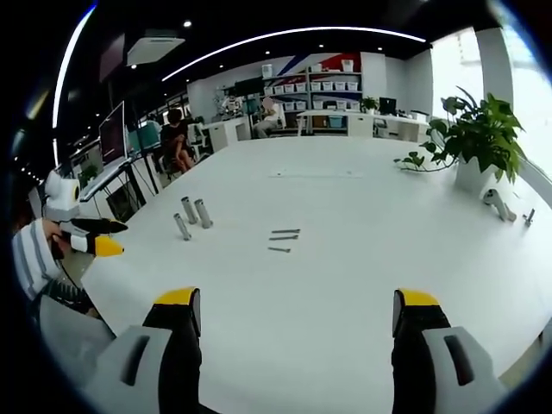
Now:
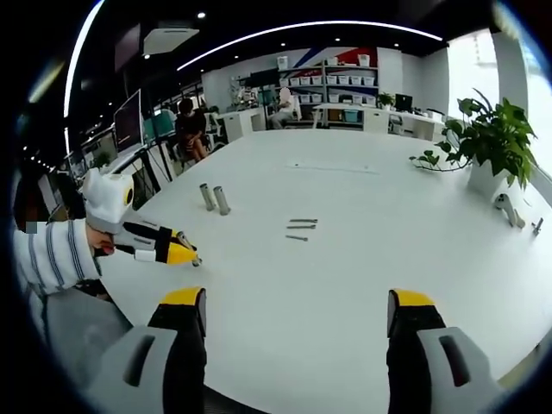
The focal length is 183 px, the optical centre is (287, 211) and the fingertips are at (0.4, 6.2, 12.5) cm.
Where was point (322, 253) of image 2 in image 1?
[306, 263]
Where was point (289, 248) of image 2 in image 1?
[273, 261]
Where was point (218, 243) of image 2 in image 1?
[201, 259]
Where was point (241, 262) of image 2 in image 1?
[223, 277]
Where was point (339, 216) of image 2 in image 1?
[323, 224]
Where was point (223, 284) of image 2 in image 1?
[207, 300]
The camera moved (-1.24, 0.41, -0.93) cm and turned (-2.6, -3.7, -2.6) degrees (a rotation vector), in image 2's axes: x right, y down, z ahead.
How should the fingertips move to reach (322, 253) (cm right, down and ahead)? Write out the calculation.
In image 1: (306, 263)
Lens distortion: small
With the camera's turn undone = (306, 263) rotated by (2.6, 3.7, 2.6) degrees = (316, 256)
Parallax in x = 316 - 322 = -6 px, too small to triangulate
Depth ~ 28.4 cm
Right of the camera ~ 5.5 cm
Down from the camera ~ 6.7 cm
From the fingertips = (right, down, depth) - fingertips = (5.5, 6.7, 28.4) - (0.4, 6.2, 12.5) = (5.1, 0.5, 15.9) cm
Between the fingers? no
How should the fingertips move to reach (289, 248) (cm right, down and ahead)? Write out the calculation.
In image 1: (273, 261)
Lens distortion: small
With the camera's turn undone = (273, 261) rotated by (2.6, 3.7, 2.6) degrees = (283, 252)
Parallax in x = 283 - 289 = -6 px, too small to triangulate
Depth ~ 30.0 cm
Right of the camera ~ 0.3 cm
Down from the camera ~ 6.3 cm
From the fingertips = (right, down, depth) - fingertips = (0.3, 6.3, 30.0) - (0.4, 6.2, 12.5) = (-0.1, 0.1, 17.5) cm
Between the fingers? no
